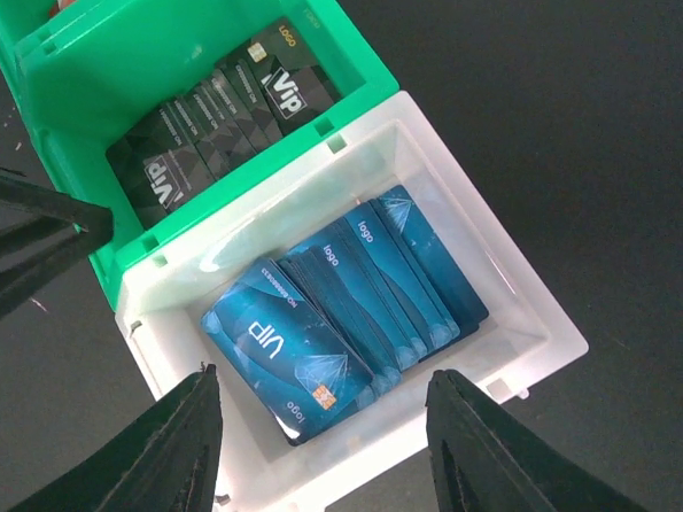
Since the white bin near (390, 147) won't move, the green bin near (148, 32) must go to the right in the image to meet it.
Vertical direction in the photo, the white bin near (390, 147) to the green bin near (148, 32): up.
